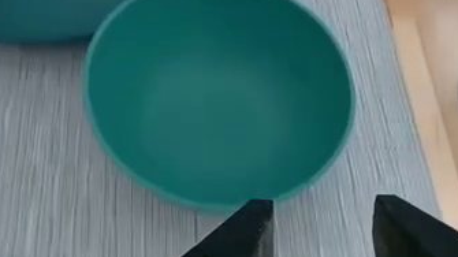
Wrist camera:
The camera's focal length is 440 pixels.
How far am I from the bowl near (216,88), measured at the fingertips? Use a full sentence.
The gap from the gripper tips to the bowl near (216,88) is around 0.214 m.

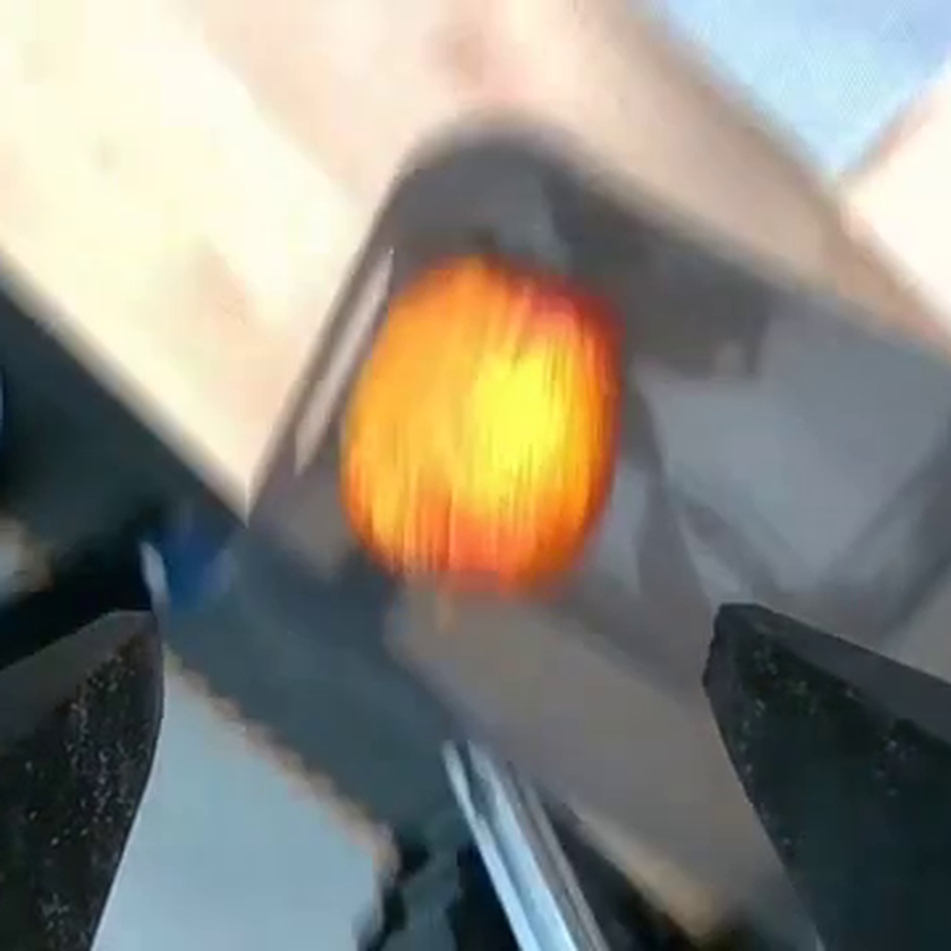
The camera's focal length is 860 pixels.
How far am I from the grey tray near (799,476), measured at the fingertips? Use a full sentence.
The gap from the gripper tips to the grey tray is around 0.192 m.

